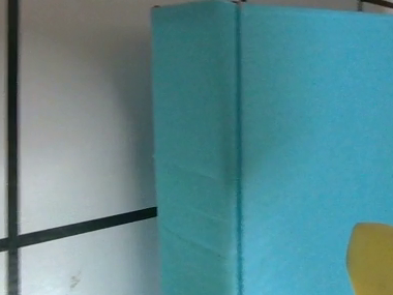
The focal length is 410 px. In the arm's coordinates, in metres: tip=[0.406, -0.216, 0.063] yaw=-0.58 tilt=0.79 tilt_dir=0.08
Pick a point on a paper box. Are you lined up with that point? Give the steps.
Paper box: at (317, 174)
Where the gripper would land, going straight down: (66, 196)
Offset right in the image ≈ 0.075 m
Offset up in the image ≈ 0.005 m
Image right, in the arm's axes = (cos(yaw), sin(yaw)) = (cos(-0.58), sin(-0.58)) = (0.836, -0.548)
Image up, in the arm's axes = (-sin(yaw), cos(yaw)) = (0.548, 0.836)
Move = offset right × image right + offset up × image up = 0.075 × (0.836, -0.548) + 0.005 × (0.548, 0.836) = (0.065, -0.037) m
Target = tip + move = (0.406, -0.216) + (0.065, -0.037) = (0.471, -0.253) m
Length of the move = √(0.065² + (-0.037)²) = 0.075 m
Lined up (within 0.02 m)? 0.075 ≥ 0.02, so no
